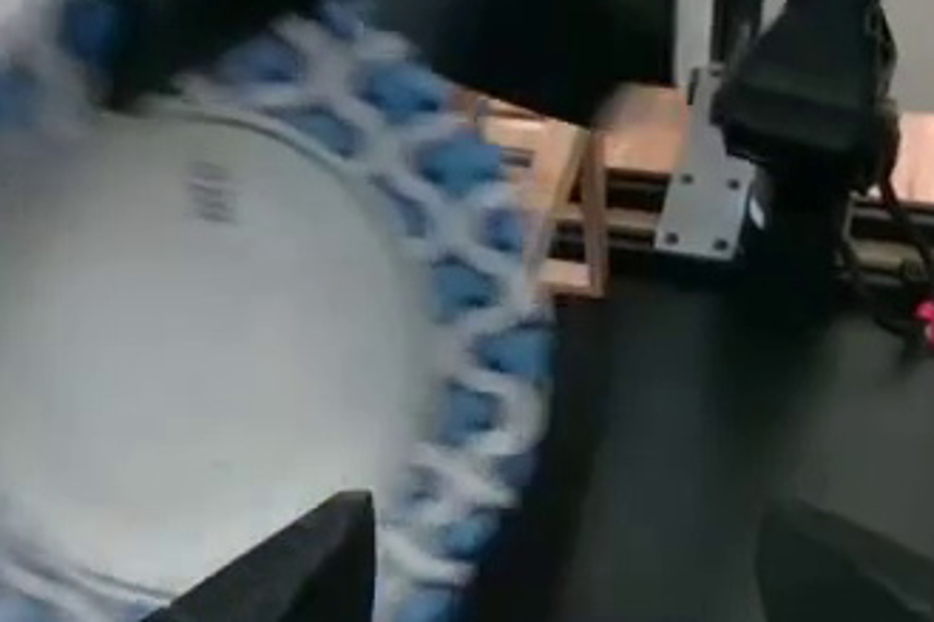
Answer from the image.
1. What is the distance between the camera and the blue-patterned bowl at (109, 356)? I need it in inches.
9.3 inches
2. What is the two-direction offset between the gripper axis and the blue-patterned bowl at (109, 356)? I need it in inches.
Left by 4.2 inches; down by 0.9 inches
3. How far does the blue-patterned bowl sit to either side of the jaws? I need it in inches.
Left by 4.2 inches
